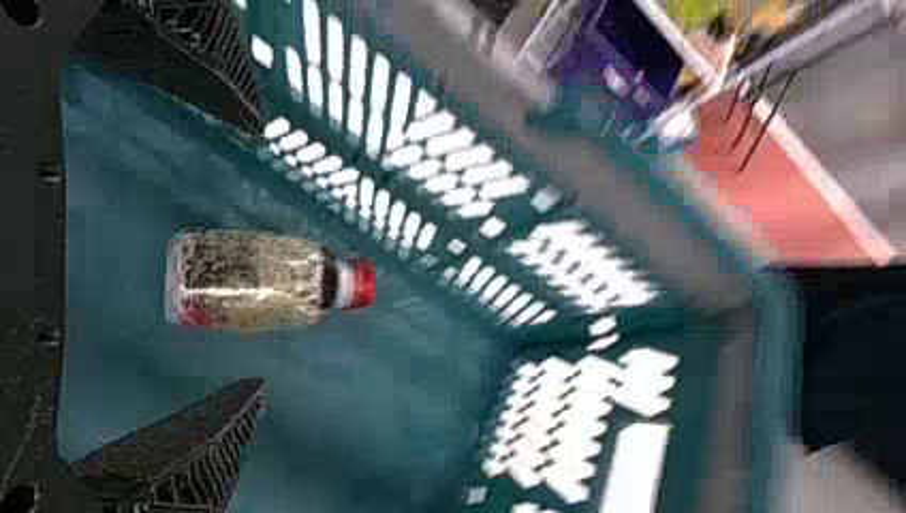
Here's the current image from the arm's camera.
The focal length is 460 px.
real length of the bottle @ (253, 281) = 13.2 cm.
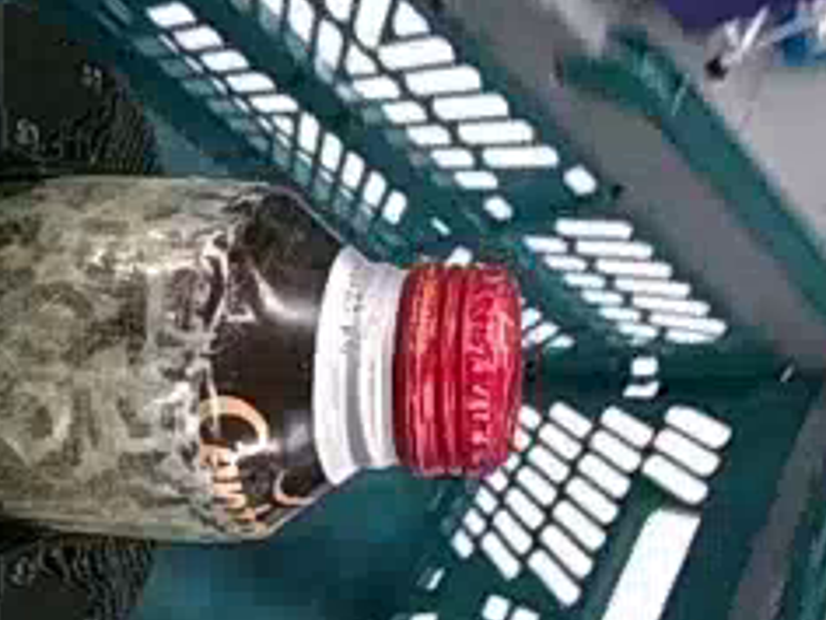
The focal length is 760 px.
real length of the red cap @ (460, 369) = 3.8 cm.
